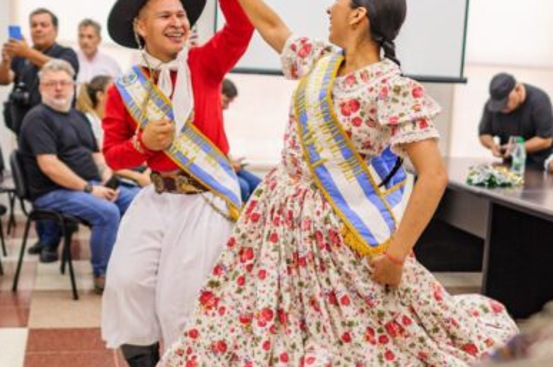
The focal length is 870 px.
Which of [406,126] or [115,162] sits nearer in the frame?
[406,126]

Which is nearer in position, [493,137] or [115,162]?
[115,162]

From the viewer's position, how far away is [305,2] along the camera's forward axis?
7275mm

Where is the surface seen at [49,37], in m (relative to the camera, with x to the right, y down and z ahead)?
(-1.58, -1.01, 6.10)

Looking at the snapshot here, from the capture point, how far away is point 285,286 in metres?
2.35

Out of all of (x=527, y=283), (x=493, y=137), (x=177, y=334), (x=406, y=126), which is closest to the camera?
(x=406, y=126)

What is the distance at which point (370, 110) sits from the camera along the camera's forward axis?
227 centimetres

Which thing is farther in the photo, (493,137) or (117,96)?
(493,137)

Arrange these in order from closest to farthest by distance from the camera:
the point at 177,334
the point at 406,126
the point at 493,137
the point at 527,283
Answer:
the point at 406,126 → the point at 177,334 → the point at 527,283 → the point at 493,137

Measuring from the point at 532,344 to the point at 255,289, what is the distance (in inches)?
68.7

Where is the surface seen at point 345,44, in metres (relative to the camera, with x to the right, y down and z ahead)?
(0.18, -0.37, 2.37)

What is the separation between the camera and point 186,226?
112 inches

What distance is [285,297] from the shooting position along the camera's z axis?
7.71 feet

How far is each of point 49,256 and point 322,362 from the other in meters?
3.68

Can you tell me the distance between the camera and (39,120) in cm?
472

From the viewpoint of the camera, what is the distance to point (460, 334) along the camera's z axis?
2348mm

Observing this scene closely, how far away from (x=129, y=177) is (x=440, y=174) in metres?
3.17

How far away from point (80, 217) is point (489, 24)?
464cm

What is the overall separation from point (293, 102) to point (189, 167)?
59 centimetres

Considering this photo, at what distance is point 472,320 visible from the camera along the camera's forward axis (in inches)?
94.4

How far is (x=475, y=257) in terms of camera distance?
588 centimetres

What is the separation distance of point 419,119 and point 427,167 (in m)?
0.13

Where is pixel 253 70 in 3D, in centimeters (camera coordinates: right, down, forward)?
(-19, -92, 714)
